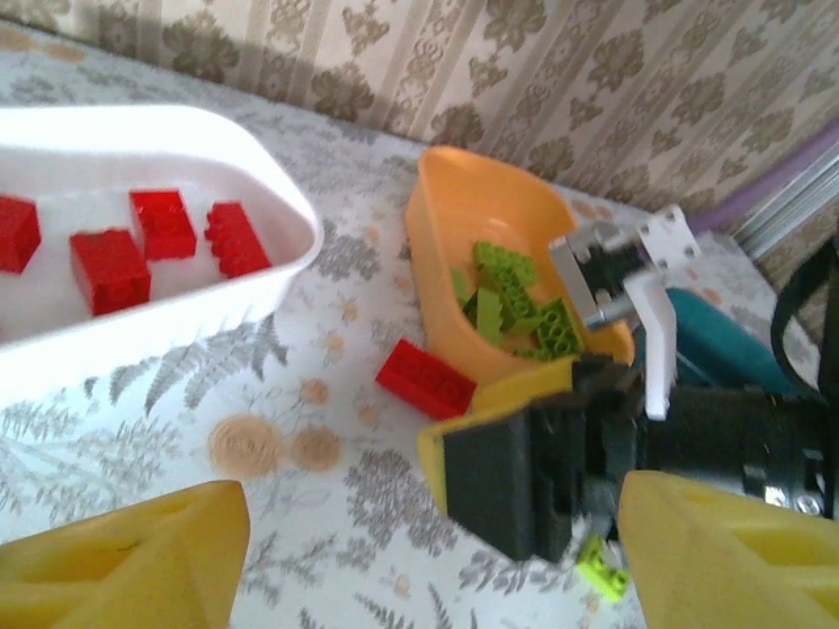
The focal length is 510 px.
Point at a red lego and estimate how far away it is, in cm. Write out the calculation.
Position in the image: (412, 374)
Edges: (414, 405), (441, 361)
Size in the image = sqrt((441 - 414)^2 + (405 - 361)^2) = 52 px
Physical size: about 3.6 cm
Depth = focal length * physical size / size in the image = 510 * 3.6 / 52 = 35.3 cm
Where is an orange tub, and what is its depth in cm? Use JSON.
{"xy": [469, 197], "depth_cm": 51.3}
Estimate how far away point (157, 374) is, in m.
0.295
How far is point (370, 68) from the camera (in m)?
0.532
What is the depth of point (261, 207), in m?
0.378
